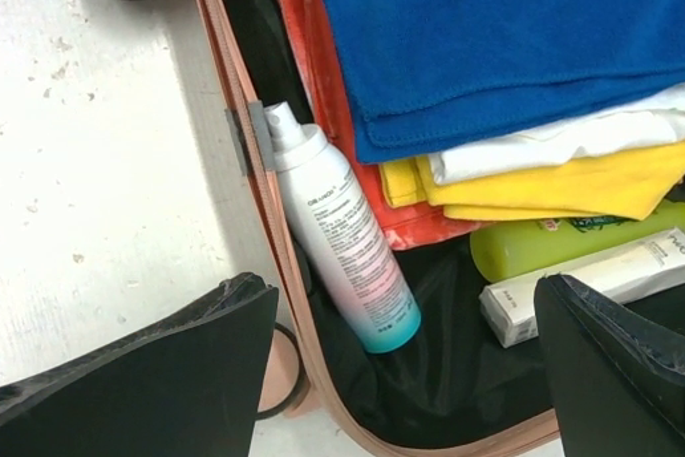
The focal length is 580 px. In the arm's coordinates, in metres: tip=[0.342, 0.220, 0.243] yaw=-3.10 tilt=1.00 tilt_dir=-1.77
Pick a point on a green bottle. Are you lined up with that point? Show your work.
Green bottle: pixel (518, 247)
Where the gripper would land if lowered straight down: (301, 273)
Gap right in the image ~ 0.150 m
Gap up in the image ~ 0.016 m
Image right, in the arm's axes = (cos(yaw), sin(yaw)) = (cos(-3.10), sin(-3.10)) = (-0.999, -0.042)
Image up, in the arm's axes = (-sin(yaw), cos(yaw)) = (0.042, -0.999)
Move = gap right * image right + gap up * image up = 0.150 * (-0.999, -0.042) + 0.016 * (0.042, -0.999) = (-0.149, -0.022) m
Target = tip + move = (0.342, 0.220) + (-0.149, -0.022) = (0.193, 0.198) m
Length of the move = sqrt((-0.149)**2 + (-0.022)**2) = 0.151 m
Lined up (within 0.02 m)? 0.151 >= 0.02, so no
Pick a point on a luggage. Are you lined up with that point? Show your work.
Luggage: pixel (440, 404)
Where the gripper would land if lowered straight down: (301, 273)
Gap right in the image ~ 0.087 m
Gap up in the image ~ -0.077 m
Image right, in the arm's axes = (cos(yaw), sin(yaw)) = (cos(-3.10), sin(-3.10)) = (-0.999, -0.042)
Image up, in the arm's axes = (-sin(yaw), cos(yaw)) = (0.042, -0.999)
Move = gap right * image right + gap up * image up = 0.087 * (-0.999, -0.042) + (-0.077) * (0.042, -0.999) = (-0.090, 0.073) m
Target = tip + move = (0.342, 0.220) + (-0.090, 0.073) = (0.252, 0.293) m
Length of the move = sqrt((-0.090)**2 + 0.073**2) = 0.116 m
Lined up (within 0.02 m)? 0.116 >= 0.02, so no
